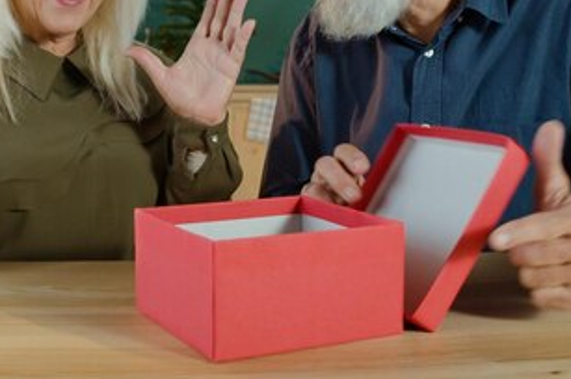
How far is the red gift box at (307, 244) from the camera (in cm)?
90.2
